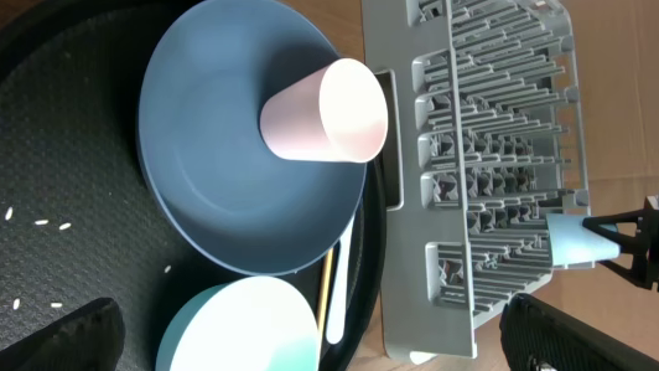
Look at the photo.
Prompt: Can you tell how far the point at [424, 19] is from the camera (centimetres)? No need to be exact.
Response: around 41 cm

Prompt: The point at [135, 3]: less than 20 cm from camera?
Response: no

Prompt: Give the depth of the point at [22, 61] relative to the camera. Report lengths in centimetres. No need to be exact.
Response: around 22 cm

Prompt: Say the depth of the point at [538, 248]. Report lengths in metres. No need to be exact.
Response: around 0.73 m

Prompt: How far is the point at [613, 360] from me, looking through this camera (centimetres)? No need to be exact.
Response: around 7 cm

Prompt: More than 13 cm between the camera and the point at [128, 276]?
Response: yes

